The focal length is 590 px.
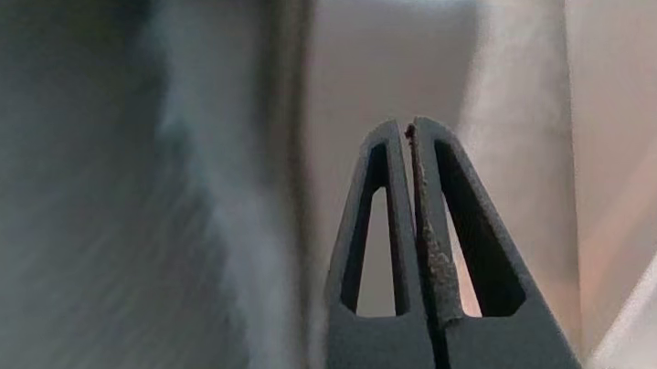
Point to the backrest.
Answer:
(4, 197)

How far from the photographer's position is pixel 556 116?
0.97 m

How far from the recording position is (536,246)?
2.735 feet

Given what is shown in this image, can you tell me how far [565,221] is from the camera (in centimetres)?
85.1

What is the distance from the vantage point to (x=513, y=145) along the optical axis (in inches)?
36.92
